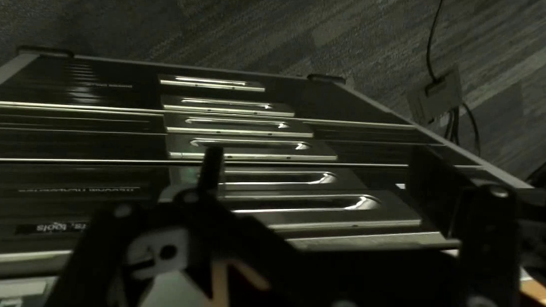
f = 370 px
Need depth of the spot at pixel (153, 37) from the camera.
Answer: about 94.5 cm
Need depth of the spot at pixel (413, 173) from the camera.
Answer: about 16.4 cm
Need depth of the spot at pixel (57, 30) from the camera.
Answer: about 87.9 cm
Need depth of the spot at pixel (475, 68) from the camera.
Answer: about 126.4 cm
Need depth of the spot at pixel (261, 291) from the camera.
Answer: about 7.8 cm
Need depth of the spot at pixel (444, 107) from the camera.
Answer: about 127.8 cm
